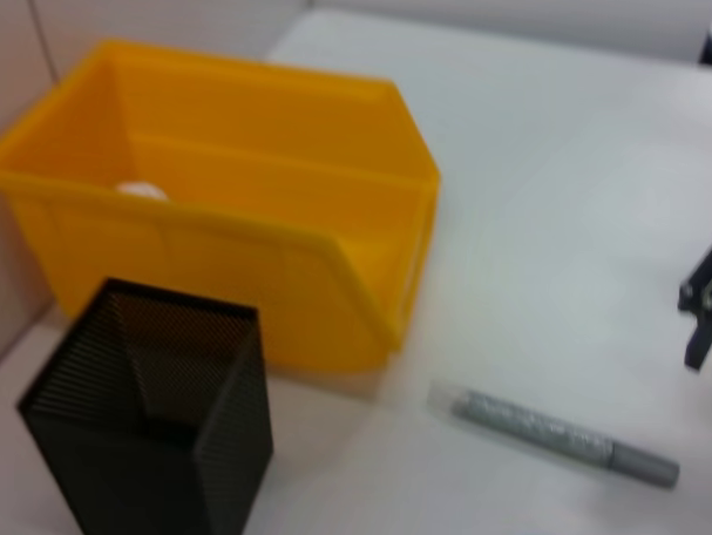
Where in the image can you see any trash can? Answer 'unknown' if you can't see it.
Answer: (229, 223)
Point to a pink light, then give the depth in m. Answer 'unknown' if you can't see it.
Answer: unknown
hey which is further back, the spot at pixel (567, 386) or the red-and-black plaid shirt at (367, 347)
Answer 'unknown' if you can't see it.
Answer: unknown
